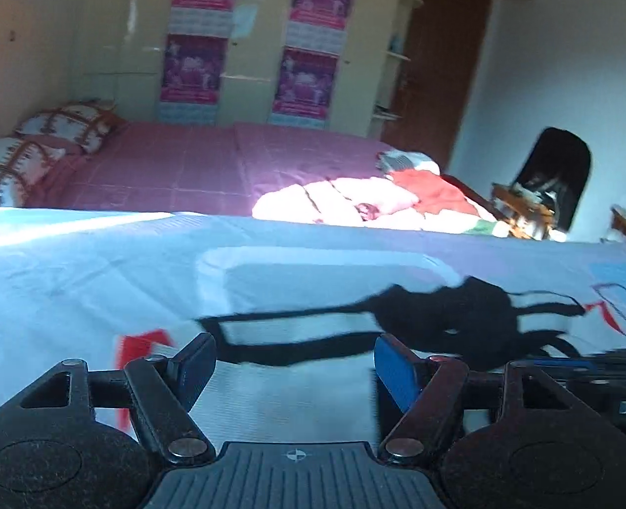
<question>Is a pink bed in the frame? True or false?</question>
<answer>True</answer>
